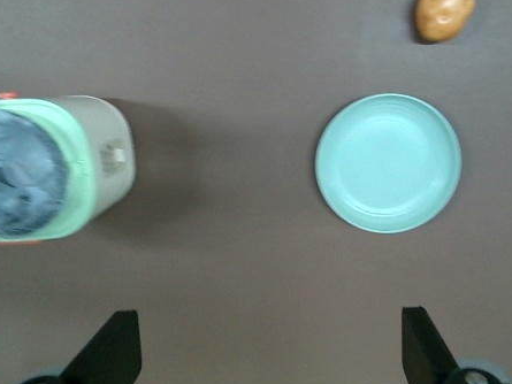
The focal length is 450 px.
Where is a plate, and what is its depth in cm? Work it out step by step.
Pixel: (388, 162)
Edges: (314, 163), (461, 163)
Apparent size = 461 - 314 = 147 px
Actual size ≈ 20.4 cm
Distance = focal length · actual size / apparent size = 450 · 20.4 / 147 = 62.4 cm
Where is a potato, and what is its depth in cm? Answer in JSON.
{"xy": [442, 4], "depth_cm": 55.2}
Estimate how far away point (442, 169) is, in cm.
62.6
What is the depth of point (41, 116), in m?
0.46
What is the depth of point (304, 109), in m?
0.63
